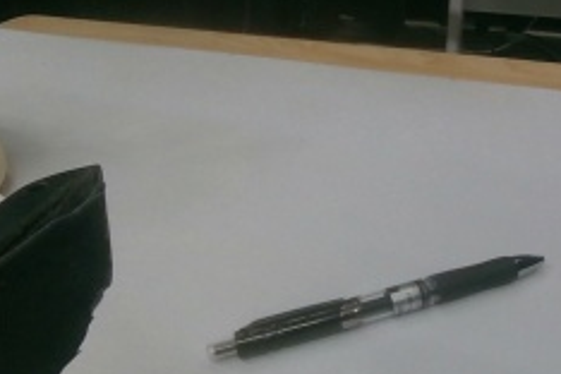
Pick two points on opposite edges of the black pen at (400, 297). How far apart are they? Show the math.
Real size ≈ 14.6 cm
Edge pixels: (212, 349), (543, 258)
Size in the image = √((543 − 212)² + (349 − 258)²) = 343 px
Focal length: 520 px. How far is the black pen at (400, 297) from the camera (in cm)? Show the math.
Distance from the camera = focal length × real size ÷ size in the image = 520 × 14.6 ÷ 343 = 22.1 cm
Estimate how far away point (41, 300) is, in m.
0.069
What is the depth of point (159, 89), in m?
0.425
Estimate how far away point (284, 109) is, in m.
0.380
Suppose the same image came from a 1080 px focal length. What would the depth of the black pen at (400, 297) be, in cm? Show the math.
Distance from the camera = focal length × real size ÷ size in the image = 1080 × 14.6 ÷ 343 = 46.0 cm
